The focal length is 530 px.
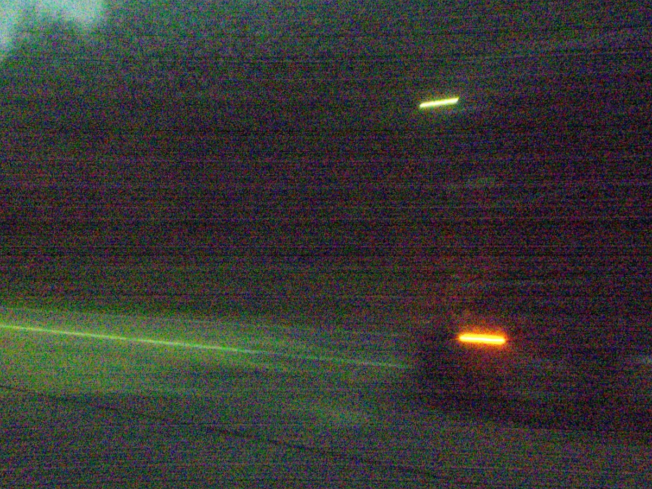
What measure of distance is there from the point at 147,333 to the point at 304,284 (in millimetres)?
7809

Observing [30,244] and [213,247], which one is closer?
[213,247]

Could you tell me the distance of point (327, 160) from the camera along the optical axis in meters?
23.2

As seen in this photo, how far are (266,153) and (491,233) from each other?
23.1 meters

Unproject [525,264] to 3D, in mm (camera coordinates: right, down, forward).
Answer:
(1916, 190, 5407)

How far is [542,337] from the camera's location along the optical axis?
526 centimetres

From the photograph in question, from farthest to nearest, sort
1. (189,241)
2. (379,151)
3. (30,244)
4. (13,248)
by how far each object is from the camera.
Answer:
(13,248)
(30,244)
(189,241)
(379,151)

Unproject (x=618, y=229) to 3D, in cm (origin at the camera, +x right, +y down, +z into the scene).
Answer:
(255, -12, 501)

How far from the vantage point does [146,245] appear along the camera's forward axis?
31.3 metres

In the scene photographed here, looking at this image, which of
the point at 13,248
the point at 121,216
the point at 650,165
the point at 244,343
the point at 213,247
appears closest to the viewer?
the point at 650,165

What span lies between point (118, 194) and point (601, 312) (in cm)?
3139

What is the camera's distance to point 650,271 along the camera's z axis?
192 inches

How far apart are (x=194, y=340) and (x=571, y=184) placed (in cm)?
771

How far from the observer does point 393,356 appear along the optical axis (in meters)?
9.18

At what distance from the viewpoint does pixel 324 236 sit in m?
22.3

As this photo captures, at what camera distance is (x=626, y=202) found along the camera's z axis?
4.98 meters

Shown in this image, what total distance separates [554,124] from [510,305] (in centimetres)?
170

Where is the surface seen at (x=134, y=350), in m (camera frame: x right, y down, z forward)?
(-3.45, 1.85, 9.26)

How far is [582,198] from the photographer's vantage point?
5.21m

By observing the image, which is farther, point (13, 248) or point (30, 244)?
point (13, 248)

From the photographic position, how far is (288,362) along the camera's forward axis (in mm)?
8522

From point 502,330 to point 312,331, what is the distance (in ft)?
25.1
